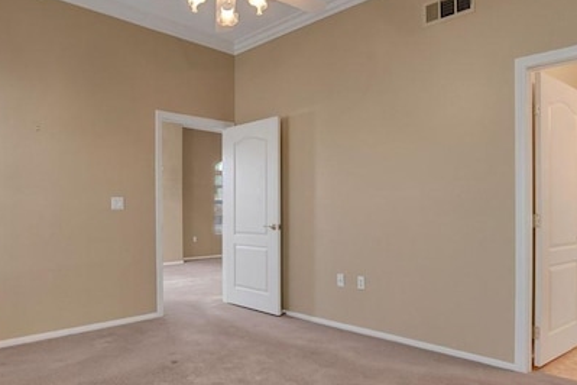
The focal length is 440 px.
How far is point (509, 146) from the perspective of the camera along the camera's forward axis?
314 centimetres

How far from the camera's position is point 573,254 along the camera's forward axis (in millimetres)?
3580

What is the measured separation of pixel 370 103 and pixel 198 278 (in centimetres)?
437

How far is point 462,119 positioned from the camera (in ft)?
11.2

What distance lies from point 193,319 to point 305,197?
1.71 metres

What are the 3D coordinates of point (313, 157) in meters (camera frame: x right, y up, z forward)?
(0.25, 0.36, 4.49)

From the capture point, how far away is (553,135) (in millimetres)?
3338

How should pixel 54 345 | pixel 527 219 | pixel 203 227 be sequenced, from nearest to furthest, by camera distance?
pixel 527 219
pixel 54 345
pixel 203 227

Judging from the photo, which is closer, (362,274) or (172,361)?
(172,361)

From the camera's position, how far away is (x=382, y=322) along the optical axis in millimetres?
3844

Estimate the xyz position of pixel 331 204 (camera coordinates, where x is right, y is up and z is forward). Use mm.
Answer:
(420, -125, 4290)

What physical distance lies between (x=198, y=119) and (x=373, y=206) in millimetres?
2258

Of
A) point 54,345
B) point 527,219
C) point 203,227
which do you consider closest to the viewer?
point 527,219

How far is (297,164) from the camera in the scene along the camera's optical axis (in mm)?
4645

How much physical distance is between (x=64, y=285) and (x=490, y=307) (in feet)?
11.8

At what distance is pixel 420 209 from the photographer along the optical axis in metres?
3.61

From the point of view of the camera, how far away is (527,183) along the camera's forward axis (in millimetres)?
3063

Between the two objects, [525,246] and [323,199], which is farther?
[323,199]

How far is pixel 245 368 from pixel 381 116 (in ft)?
7.82

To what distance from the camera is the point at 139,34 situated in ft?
14.8

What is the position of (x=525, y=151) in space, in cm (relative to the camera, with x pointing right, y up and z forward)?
(164, 28, 307)

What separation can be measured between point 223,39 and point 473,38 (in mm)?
2862

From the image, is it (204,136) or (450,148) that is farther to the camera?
(204,136)
